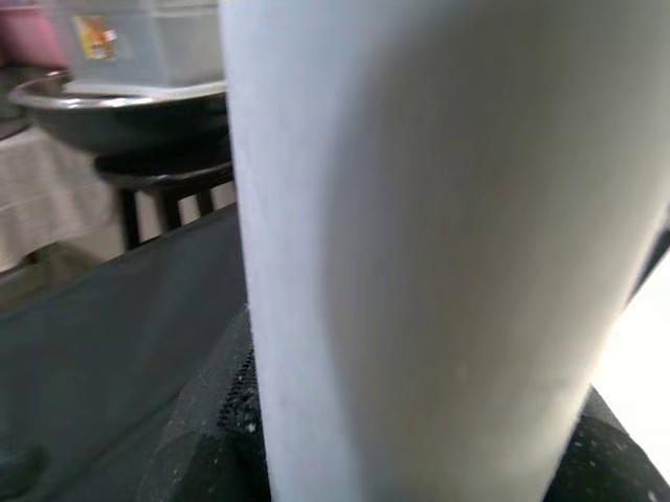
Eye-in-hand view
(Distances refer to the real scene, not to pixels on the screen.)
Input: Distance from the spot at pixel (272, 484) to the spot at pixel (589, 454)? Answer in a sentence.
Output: The direct distance between the spot at pixel (589, 454) and the spot at pixel (272, 484) works out to 0.048 meters.
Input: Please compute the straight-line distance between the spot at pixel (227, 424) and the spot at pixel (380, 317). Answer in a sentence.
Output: The distance from the spot at pixel (227, 424) to the spot at pixel (380, 317) is 0.029 meters.
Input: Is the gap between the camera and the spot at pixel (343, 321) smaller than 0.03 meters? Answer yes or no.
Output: No
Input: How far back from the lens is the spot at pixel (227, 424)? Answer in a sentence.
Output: Along the camera's viewing axis, the spot at pixel (227, 424) is 0.062 meters out.
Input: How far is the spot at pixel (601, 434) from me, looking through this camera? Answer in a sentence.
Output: Looking through the camera, the spot at pixel (601, 434) is about 0.062 meters away.
